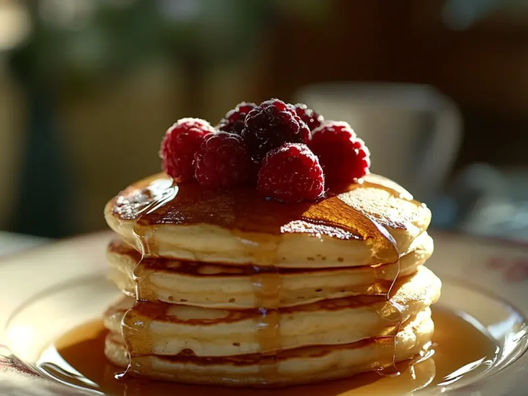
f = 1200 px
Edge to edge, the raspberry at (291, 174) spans 2.1 cm.
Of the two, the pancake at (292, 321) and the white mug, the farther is the white mug.
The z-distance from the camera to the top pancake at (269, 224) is 37.4 cm.
